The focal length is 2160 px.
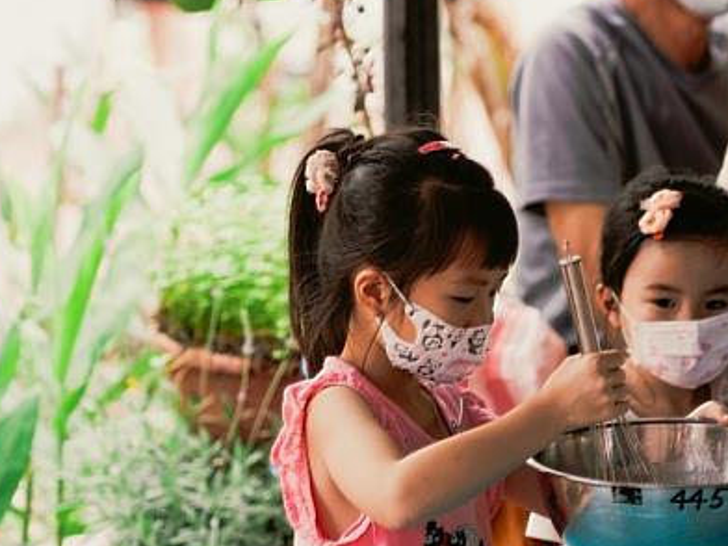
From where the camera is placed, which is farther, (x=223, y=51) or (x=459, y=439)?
(x=223, y=51)

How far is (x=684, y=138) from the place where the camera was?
11.7ft

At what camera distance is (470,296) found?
223 cm

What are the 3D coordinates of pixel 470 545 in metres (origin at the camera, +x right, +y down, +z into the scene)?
(0.11, 0.29, 2.29)

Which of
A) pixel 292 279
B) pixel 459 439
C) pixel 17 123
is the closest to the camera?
pixel 459 439

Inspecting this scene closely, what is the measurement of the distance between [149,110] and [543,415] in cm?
189

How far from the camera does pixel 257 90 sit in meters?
4.19

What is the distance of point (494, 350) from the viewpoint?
3.46m

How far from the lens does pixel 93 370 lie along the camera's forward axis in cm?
354

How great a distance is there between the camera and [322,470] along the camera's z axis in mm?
2223

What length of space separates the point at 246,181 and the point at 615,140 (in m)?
0.79

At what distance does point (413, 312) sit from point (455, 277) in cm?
6

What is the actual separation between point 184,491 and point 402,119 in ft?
2.52

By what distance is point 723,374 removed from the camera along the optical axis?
274 centimetres

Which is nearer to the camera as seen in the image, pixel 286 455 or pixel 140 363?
pixel 286 455

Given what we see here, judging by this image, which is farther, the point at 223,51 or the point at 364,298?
the point at 223,51

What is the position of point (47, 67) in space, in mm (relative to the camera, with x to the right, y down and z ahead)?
(-547, -355, 3779)

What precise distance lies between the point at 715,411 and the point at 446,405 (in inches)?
12.8

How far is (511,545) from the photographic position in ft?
11.5

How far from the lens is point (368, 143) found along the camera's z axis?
2347 millimetres

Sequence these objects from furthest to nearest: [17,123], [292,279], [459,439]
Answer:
[17,123]
[292,279]
[459,439]

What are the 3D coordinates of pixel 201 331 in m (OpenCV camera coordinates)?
(-0.29, 0.10, 3.88)

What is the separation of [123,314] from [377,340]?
52.7 inches
